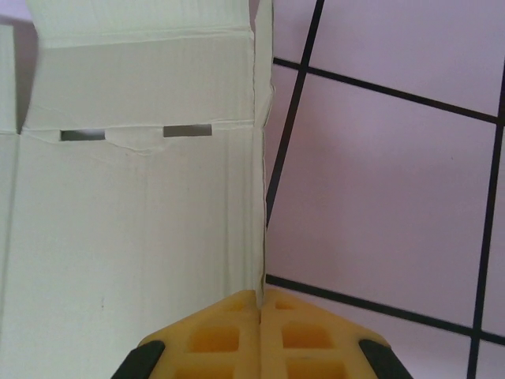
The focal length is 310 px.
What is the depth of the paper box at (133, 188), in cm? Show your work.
Real size ≈ 10.6 cm
Opposite edges: (16, 183), (262, 195)
Size in pixels = √((262 − 16)² + (195 − 183)²) = 246 px
Depth = focal length × real size ÷ size in pixels = 310 × 10.6 ÷ 246 = 13.4 cm
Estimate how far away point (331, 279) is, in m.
0.134
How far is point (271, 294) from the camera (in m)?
0.086
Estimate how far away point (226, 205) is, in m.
0.132
